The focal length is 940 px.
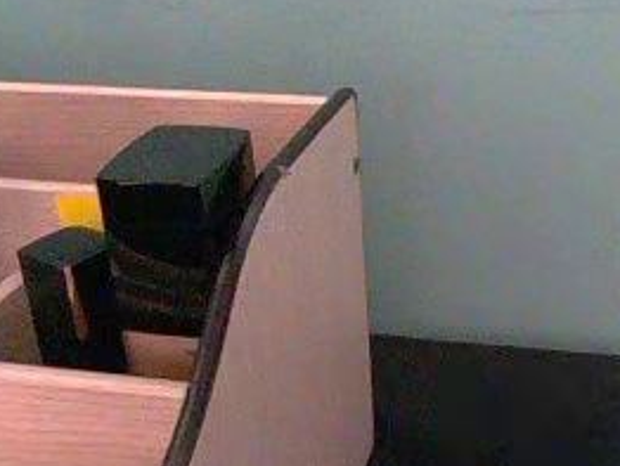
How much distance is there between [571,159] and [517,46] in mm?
51

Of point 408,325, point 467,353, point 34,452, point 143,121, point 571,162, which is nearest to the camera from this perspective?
point 34,452

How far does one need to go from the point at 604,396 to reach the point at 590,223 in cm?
7.3

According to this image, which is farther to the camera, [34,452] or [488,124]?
[488,124]

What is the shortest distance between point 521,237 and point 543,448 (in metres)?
0.098

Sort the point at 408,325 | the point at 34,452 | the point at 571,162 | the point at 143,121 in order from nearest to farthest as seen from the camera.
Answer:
1. the point at 34,452
2. the point at 143,121
3. the point at 571,162
4. the point at 408,325

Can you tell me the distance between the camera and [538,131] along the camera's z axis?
37.2 cm

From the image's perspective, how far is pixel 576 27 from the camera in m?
0.351

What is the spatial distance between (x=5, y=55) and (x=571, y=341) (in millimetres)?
279

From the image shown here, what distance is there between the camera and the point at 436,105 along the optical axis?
0.382 meters

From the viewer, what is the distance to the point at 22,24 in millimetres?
426

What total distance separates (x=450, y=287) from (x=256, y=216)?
208 millimetres

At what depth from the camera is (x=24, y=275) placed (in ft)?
0.800

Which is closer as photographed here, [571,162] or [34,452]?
[34,452]

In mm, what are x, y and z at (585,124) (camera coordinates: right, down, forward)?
(109, -43, 364)

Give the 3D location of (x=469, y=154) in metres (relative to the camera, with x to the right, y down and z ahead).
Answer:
(0.067, -0.032, 0.386)

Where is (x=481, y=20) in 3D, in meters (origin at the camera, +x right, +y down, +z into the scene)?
(0.067, -0.081, 0.362)

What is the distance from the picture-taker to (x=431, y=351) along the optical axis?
0.404 m

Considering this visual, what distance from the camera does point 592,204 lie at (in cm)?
37.7

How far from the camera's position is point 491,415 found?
356 mm

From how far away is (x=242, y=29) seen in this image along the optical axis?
396 millimetres

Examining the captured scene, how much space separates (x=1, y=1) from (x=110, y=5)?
0.050 meters
